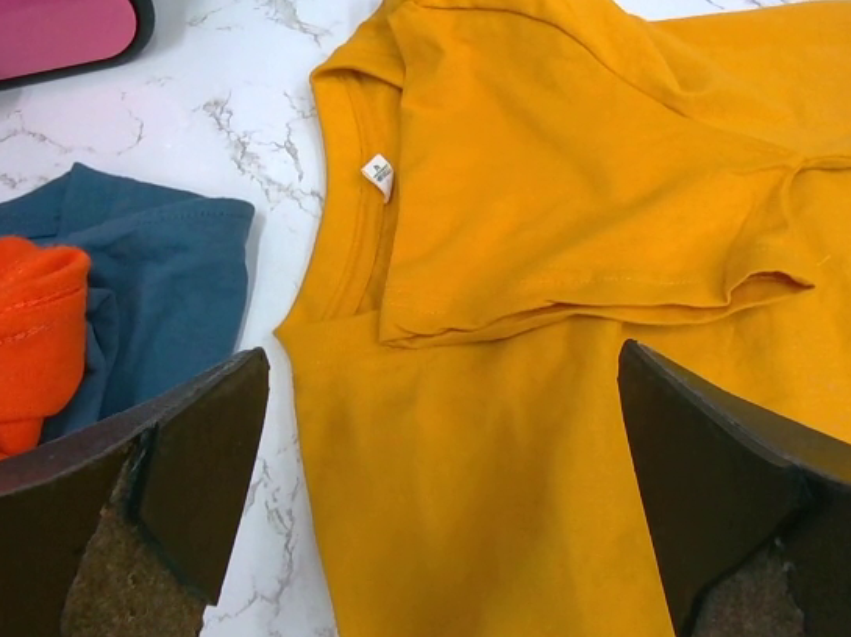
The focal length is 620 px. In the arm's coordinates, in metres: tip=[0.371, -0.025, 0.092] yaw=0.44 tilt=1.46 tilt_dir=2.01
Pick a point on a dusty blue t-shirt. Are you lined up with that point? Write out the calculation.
Dusty blue t-shirt: at (161, 261)
Where the gripper would land, going straight down: (451, 456)
Error right in the image ~ -0.109 m
Error up in the image ~ 0.069 m
Image right, in the arm's axes = (cos(yaw), sin(yaw)) = (cos(0.44), sin(0.44)) = (0.905, 0.426)
Image up, in the arm's axes = (-sin(yaw), cos(yaw)) = (-0.426, 0.905)
Move = error right * image right + error up * image up = -0.109 * (0.905, 0.426) + 0.069 * (-0.426, 0.905) = (-0.128, 0.016) m
Target = tip + move = (0.371, -0.025) + (-0.128, 0.016) = (0.243, -0.009) m
Distance to move = sqrt((-0.128)**2 + 0.016**2) = 0.129 m
Lined up (within 0.02 m)? 0.129 >= 0.02, so no
